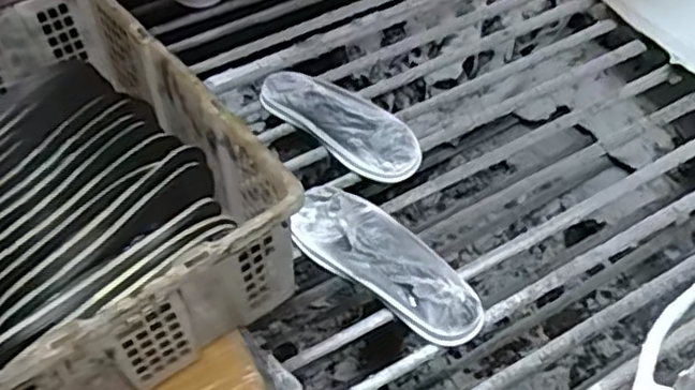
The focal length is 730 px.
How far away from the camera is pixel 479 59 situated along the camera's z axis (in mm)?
1299

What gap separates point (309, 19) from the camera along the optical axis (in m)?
1.210

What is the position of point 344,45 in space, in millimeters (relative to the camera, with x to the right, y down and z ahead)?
(-4, -239, 1168)

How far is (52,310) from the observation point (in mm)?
677

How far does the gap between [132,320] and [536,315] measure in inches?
29.80

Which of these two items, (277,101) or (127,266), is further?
(277,101)

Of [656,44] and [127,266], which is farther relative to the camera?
[656,44]

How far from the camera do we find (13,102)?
2.970ft

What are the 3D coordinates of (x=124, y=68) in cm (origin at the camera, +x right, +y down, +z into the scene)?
(-29.5, -16.8, 96.7)

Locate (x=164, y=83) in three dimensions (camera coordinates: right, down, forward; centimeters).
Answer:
(-20.7, -12.7, 82.6)

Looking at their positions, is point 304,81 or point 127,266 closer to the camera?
point 127,266

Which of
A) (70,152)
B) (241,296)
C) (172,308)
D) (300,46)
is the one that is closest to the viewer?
(172,308)

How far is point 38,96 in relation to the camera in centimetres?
87.4

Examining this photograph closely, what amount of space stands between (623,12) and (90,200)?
2.762ft

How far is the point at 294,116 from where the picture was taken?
1.007 meters

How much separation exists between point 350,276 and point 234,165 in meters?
0.188

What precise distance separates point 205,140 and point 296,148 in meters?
0.281

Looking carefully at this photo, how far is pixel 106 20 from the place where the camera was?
904 mm

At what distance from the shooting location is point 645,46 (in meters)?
1.101

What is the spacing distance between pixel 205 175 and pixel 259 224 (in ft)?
0.529

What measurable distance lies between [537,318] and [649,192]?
297mm

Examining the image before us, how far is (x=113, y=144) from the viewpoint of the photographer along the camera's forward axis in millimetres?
797

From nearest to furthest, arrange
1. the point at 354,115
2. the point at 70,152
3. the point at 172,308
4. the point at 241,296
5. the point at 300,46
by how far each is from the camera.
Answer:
the point at 172,308
the point at 241,296
the point at 70,152
the point at 354,115
the point at 300,46
